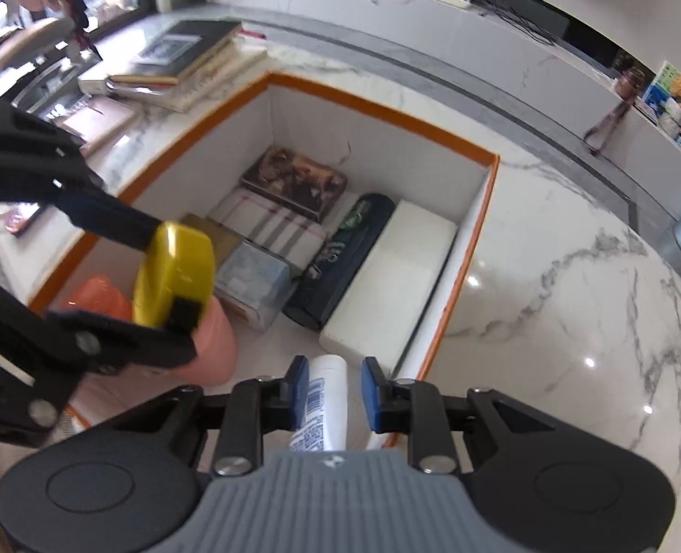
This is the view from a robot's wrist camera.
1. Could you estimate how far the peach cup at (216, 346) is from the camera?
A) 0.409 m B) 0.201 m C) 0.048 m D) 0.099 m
B
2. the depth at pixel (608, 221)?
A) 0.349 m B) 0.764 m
A
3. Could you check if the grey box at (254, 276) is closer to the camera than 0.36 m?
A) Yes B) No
A
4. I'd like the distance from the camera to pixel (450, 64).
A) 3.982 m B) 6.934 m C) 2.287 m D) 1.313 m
D
